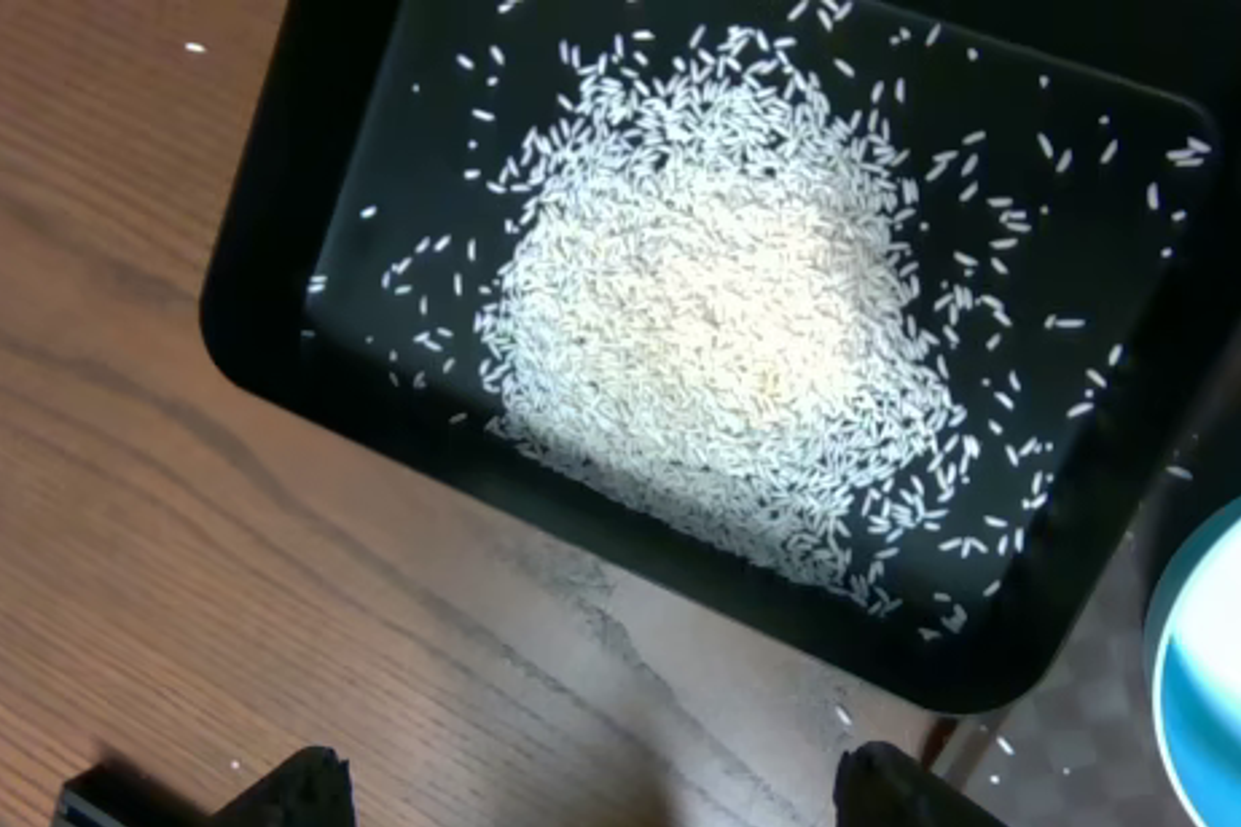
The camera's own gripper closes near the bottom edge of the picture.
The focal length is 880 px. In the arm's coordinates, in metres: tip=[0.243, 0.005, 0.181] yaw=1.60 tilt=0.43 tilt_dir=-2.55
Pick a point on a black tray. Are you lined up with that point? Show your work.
Black tray: pixel (1215, 68)
Spot straight below the gripper: (725, 538)
Offset right in the image ≈ 0.122 m
Offset up in the image ≈ 0.128 m
Image right, in the arm's axes = (cos(yaw), sin(yaw)) = (cos(1.60), sin(1.60)) = (-0.029, 1.000)
Image up, in the arm's axes = (-sin(yaw), cos(yaw)) = (-1.000, -0.029)
Move = offset right × image right + offset up × image up = 0.122 × (-0.029, 1.000) + 0.128 × (-1.000, -0.029) = (-0.132, 0.118) m
Goal = tip + move = (0.243, 0.005) + (-0.132, 0.118) = (0.111, 0.123) m
Distance to move = √((-0.132)² + 0.118²) = 0.177 m
Lined up (within 0.02 m)? 0.177 ≥ 0.02, so no
